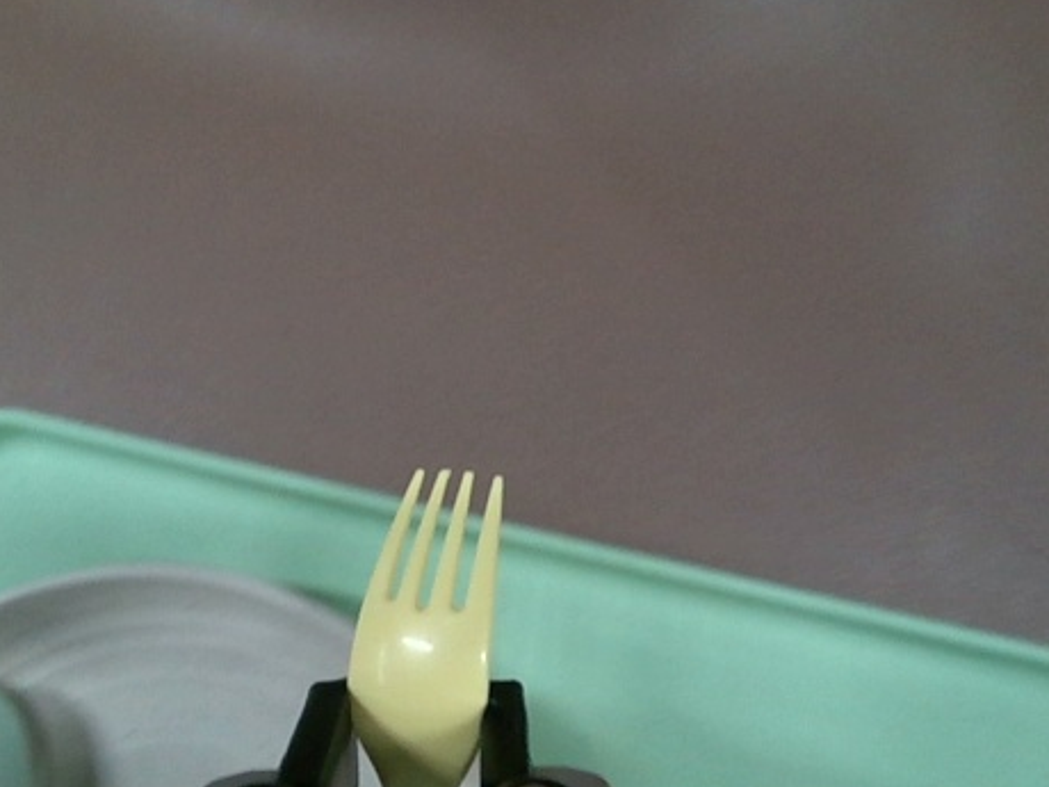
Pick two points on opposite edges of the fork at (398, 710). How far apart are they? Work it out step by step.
Physical size ≈ 2.2 cm
Edges: (351, 707), (481, 717)
Apparent size = √((481 - 351)² + (717 - 707)²) = 130 px
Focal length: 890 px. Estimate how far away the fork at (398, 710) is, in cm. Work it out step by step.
Distance from the camera = focal length · physical size / apparent size = 890 · 2.2 / 130 = 15.1 cm
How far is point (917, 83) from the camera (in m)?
0.232
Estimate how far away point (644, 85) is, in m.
0.241
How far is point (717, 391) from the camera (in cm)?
22.1
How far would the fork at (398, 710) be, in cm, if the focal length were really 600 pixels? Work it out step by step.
Distance from the camera = focal length · physical size / apparent size = 600 · 2.2 / 130 = 10.2 cm
